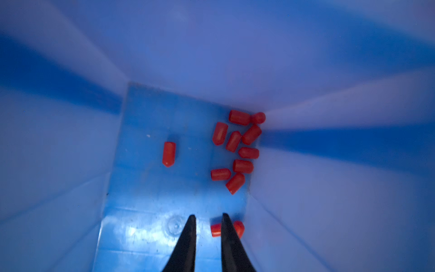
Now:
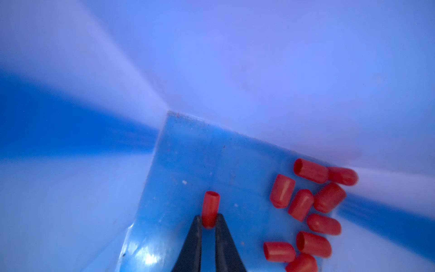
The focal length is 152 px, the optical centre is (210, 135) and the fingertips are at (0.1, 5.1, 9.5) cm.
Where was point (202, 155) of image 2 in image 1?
[160, 114]
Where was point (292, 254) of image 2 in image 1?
[228, 174]
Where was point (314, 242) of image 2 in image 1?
[242, 164]
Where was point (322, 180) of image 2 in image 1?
[246, 122]
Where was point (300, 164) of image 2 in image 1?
[231, 113]
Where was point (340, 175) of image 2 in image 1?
[256, 117]
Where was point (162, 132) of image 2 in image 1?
[125, 99]
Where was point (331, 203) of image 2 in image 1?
[252, 137]
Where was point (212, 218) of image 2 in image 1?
[171, 159]
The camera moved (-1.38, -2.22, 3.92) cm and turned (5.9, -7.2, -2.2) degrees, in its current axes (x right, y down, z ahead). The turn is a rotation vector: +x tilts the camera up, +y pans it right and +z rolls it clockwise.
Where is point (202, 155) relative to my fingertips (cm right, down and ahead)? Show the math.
Same point in image 1: (160, 114)
Lens distortion: small, but non-square pixels can throw off triangulation
Depth ≈ 10.6 cm
Right of the camera = (x − centre x) × depth / focal length = (202 − 210) × 10.6 / 152 = -0.6 cm
Down from the camera = (y − centre y) × depth / focal length = (155 − 135) × 10.6 / 152 = 1.4 cm
Offset = (right, down, depth) − fingertips = (-0.6, 1.4, 10.6) − (0.1, 5.1, 9.5) = (-0.7, -3.7, 1.1) cm
Would the fingertips close on that exact spot? no
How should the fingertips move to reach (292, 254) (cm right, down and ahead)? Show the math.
Same point in image 1: (228, 174)
Lens distortion: small
With the camera's turn undone = (228, 174) rotated by (-5.9, 7.2, 2.2) degrees = (247, 193)
Shift in y = 193 − 254 = -61 px
Pixels from centre = 193 − 135 = 58 px
Depth = (focal length × move down − pixels from centre × move ahead) / shift = (152 × (-2.22) − 58 × 3.92) / (-61) = (-337.44 − 227.36) / (-61) = -564.8 / (-61) = 9.3 cm
Right of the camera ≈ 5.0 cm
Down from the camera ≈ 6.8 cm
Offset = (right, down, depth) − fingertips = (5.0, 6.8, 9.3) − (0.1, 5.1, 9.5) = (4.9, 1.7, -0.2) cm
Would the fingertips close on that exact spot? maybe
